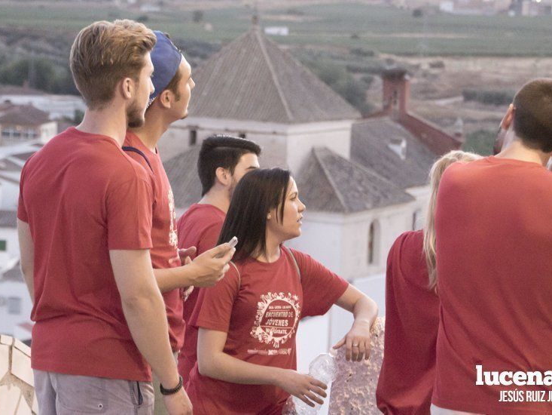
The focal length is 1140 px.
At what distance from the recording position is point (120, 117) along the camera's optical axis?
2.65 m

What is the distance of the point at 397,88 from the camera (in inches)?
2113

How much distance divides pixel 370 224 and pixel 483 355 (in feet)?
115

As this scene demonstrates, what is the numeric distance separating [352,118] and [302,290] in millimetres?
38424

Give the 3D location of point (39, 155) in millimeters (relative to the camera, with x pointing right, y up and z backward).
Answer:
(-553, 121, -2675)

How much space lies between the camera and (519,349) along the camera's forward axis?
8.24ft

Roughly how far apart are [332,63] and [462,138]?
56.0ft

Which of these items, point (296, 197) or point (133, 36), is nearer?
point (133, 36)

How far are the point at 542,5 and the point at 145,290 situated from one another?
6545 centimetres

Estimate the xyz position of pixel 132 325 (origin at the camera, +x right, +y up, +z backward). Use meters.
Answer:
(-0.32, -0.26, -2.55)

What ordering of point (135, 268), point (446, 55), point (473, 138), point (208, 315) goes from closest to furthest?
point (135, 268)
point (208, 315)
point (473, 138)
point (446, 55)

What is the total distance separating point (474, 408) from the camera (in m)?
2.54

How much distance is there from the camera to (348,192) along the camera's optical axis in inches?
1473

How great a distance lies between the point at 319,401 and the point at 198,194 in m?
32.9

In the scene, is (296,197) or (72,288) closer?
(72,288)

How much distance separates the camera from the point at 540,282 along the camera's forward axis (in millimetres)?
2489

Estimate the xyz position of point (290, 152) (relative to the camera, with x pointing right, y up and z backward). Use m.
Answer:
(0.48, 1.87, -38.56)

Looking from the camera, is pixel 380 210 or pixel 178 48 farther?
pixel 380 210

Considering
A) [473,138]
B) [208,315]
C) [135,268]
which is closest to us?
[135,268]

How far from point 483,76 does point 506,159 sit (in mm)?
62563

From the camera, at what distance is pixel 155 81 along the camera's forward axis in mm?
3019

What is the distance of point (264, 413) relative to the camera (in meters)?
3.16

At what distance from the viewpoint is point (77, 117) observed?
6862 cm
